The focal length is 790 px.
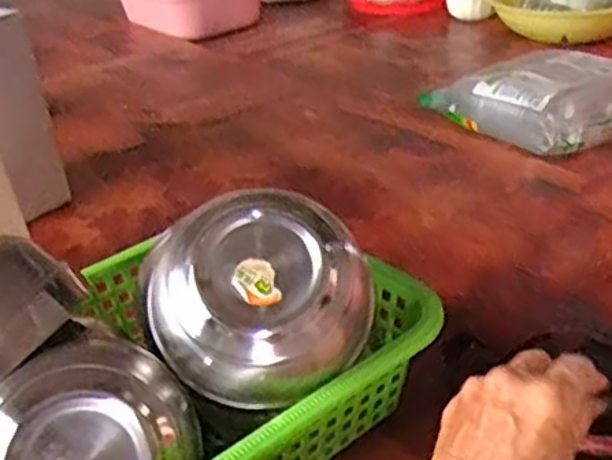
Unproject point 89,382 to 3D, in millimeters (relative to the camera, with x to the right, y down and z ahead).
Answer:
(-106, 75, 392)

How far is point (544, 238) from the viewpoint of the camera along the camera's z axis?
693 millimetres

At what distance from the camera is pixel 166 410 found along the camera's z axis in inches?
16.68

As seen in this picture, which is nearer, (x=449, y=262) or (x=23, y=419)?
(x=23, y=419)

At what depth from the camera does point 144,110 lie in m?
1.068

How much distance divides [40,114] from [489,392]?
1.924 feet

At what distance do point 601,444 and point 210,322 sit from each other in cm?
22.6

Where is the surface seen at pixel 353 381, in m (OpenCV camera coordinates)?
(0.026, 0.082, 0.432)

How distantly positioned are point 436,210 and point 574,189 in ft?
0.462

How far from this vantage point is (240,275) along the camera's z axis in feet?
1.345

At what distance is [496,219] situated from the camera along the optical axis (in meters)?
0.727

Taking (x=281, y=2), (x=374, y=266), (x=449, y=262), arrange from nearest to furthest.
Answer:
1. (x=374, y=266)
2. (x=449, y=262)
3. (x=281, y=2)

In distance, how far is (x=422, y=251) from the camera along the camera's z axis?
683 millimetres

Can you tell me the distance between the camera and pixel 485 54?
1307 millimetres

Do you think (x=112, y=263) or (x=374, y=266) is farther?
(x=112, y=263)

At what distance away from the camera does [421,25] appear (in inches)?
55.59

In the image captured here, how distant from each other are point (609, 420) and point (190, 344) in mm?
232

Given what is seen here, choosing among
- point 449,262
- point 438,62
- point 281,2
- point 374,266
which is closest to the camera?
point 374,266

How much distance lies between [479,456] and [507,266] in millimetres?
303

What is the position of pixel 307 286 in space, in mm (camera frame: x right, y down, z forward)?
(1, 29, 407)

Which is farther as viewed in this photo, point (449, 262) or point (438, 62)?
point (438, 62)

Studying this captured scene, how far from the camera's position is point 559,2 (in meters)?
1.232

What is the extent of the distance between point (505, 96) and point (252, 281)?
532 mm
